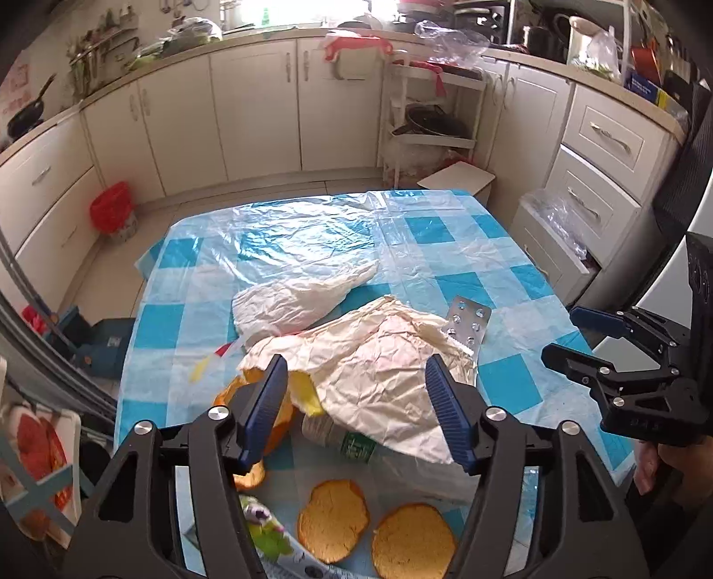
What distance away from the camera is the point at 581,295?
2.087ft

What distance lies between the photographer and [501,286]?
0.294m

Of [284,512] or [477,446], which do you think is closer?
[477,446]

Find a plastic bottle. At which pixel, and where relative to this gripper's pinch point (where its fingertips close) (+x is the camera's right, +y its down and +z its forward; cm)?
(343,439), offset (-0.6, 5.4, 1.5)

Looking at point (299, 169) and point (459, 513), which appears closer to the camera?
point (459, 513)

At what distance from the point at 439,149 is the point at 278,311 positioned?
1.086 m

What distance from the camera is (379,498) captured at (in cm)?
15.2

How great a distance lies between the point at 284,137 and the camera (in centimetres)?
108.7

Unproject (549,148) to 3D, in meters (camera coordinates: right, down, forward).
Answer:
(0.624, -0.451, 0.626)

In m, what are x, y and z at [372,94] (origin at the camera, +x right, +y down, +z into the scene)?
(0.082, -0.860, 0.985)

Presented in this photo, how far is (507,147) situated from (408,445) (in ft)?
3.564

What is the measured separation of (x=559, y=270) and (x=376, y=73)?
3.421ft

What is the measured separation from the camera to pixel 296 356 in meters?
0.163

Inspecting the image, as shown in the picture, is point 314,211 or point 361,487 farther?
point 314,211

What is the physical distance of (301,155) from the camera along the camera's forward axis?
1177mm

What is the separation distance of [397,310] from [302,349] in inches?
3.24

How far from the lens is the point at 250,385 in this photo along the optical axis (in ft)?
0.297

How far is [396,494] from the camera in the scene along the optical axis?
15.4cm
